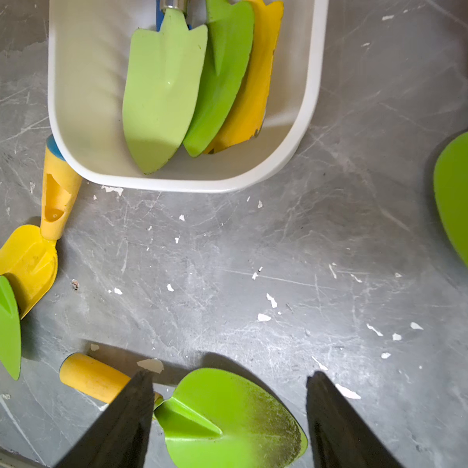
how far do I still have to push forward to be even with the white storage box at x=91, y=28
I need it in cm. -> 15.9
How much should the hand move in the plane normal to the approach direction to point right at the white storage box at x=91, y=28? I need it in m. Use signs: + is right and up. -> (-0.092, 0.126)
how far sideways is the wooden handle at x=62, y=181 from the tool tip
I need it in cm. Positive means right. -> -11.4
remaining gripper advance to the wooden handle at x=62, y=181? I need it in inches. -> 4.7
